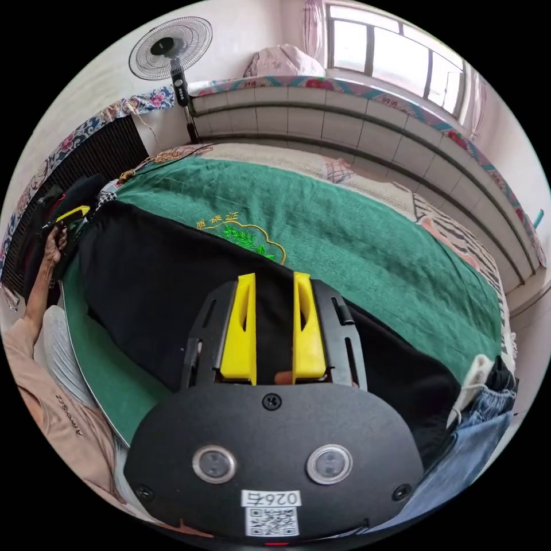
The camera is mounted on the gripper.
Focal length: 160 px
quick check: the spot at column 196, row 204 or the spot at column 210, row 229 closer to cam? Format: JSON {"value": "spot at column 210, row 229"}
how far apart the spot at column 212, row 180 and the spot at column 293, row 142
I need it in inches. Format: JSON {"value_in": 39.8}
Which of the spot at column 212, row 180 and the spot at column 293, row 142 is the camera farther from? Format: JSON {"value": "spot at column 293, row 142"}
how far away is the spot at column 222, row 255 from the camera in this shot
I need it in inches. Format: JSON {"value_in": 14.8}
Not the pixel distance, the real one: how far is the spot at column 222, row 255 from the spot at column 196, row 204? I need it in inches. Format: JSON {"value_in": 12.4}
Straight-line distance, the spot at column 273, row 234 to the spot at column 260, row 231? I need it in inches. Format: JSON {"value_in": 1.5}
